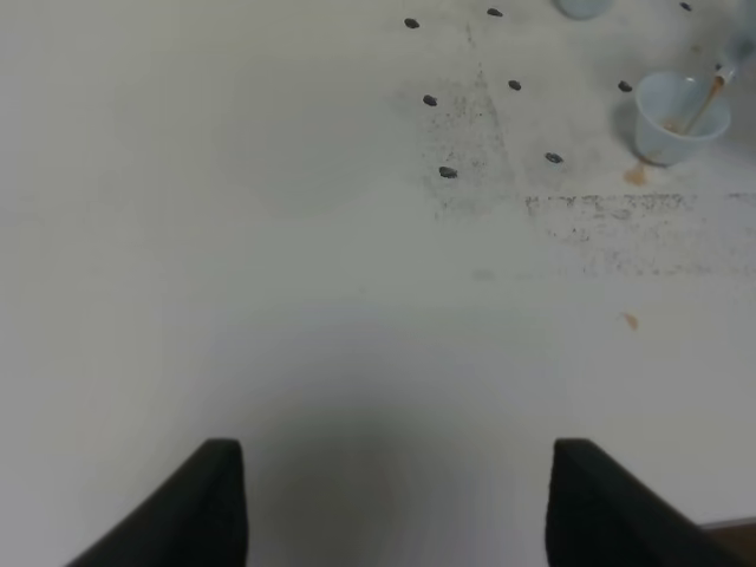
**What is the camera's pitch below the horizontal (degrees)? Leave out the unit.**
56

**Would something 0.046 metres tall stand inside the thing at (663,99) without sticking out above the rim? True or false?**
false

